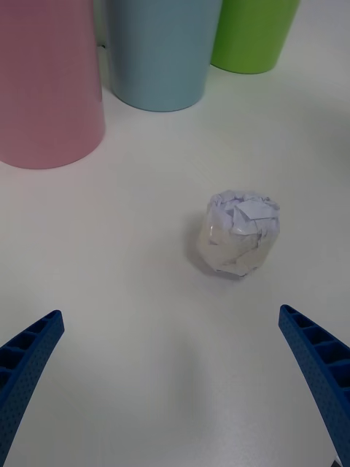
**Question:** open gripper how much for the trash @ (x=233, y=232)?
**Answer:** 6.3 cm

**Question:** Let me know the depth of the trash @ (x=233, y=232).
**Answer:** 23.5 cm

